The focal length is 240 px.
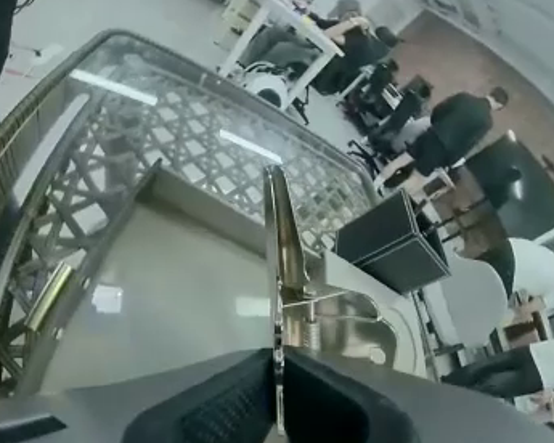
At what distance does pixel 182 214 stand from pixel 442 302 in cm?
132.7

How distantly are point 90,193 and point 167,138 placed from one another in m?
0.116

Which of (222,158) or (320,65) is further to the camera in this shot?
(320,65)

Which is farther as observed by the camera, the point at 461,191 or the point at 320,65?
the point at 461,191

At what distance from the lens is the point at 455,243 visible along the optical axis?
8.330 ft

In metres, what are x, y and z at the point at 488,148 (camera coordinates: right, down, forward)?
(2.503, -0.883, 2.286)

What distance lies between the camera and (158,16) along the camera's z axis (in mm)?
1897

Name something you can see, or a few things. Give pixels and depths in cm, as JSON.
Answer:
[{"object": "black container", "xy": [399, 243], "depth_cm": 24.1}]

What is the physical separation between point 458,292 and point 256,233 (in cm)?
119.7

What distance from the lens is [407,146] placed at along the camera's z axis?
2.274 meters

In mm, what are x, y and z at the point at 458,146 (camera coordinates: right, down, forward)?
(1582, -663, 1795)

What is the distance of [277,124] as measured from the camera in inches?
17.28

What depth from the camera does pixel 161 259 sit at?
0.184 metres

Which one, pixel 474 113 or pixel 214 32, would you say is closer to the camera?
pixel 474 113

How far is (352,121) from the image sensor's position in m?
3.808

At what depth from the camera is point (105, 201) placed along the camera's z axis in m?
0.178

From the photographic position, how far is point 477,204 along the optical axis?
7.860ft

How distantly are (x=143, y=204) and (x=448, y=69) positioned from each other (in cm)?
485.1
